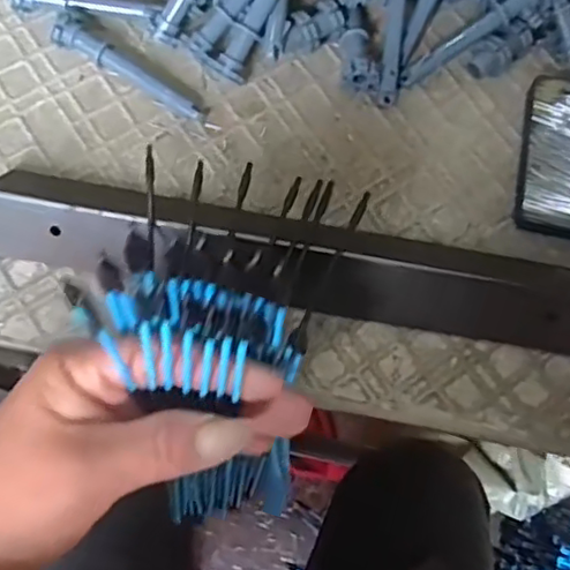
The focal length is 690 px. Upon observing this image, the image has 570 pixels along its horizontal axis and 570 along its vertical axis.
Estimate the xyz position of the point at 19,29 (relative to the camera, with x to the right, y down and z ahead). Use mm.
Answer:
(-153, -147, 406)

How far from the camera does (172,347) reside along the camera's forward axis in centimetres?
24.3

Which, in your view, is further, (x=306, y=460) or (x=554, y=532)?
(x=306, y=460)

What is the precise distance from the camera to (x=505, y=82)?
406 mm

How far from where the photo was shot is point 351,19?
39.9 cm

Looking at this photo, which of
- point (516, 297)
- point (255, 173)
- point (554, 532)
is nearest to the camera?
point (516, 297)

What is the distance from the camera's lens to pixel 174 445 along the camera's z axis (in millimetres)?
239

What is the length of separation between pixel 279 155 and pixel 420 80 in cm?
9.5

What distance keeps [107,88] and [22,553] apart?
0.257 meters

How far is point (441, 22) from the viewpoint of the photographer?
418 mm

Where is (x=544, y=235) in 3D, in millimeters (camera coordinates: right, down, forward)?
(143, -27, 373)

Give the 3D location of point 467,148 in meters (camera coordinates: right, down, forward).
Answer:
(0.105, -0.079, 0.391)

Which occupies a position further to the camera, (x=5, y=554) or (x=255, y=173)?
(x=255, y=173)

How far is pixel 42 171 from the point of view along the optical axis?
0.380 meters

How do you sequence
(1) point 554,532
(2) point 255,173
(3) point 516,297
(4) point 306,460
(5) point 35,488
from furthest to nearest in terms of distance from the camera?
(4) point 306,460
(1) point 554,532
(2) point 255,173
(3) point 516,297
(5) point 35,488

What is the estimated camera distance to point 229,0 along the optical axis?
1.268 ft

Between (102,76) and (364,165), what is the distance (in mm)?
157

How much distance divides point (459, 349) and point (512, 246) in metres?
0.066

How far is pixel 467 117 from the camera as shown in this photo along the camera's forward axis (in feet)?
1.302

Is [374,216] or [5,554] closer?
[5,554]

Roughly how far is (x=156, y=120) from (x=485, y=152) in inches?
7.40

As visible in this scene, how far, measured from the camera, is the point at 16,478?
0.775ft

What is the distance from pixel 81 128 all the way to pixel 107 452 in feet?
0.712
